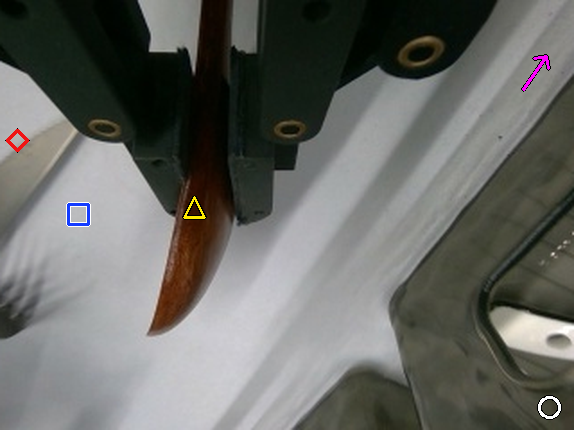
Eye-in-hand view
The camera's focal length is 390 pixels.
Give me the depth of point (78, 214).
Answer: 133 millimeters
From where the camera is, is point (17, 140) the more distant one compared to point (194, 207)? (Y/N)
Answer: Y
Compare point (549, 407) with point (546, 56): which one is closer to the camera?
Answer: point (549, 407)
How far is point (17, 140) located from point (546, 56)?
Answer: 158 millimeters
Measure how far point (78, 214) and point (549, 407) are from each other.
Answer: 139 millimeters
